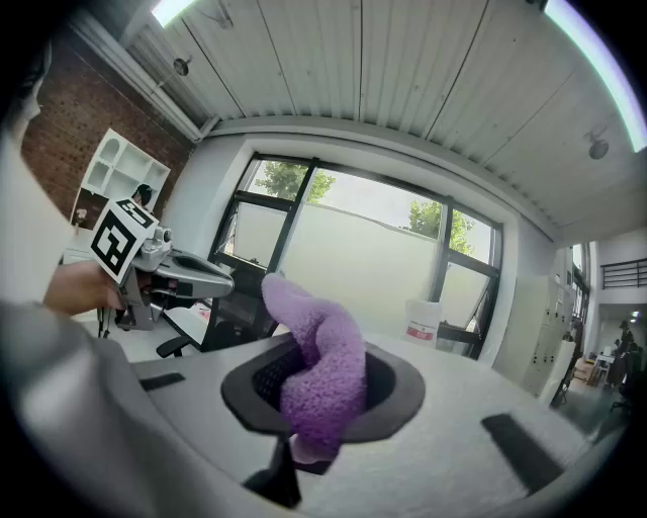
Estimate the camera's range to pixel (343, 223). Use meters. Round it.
1.7
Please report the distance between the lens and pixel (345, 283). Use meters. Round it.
1.6
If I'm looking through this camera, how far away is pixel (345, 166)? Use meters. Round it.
1.7
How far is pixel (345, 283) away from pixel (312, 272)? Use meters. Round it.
0.4
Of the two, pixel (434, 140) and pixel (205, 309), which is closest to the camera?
pixel (434, 140)
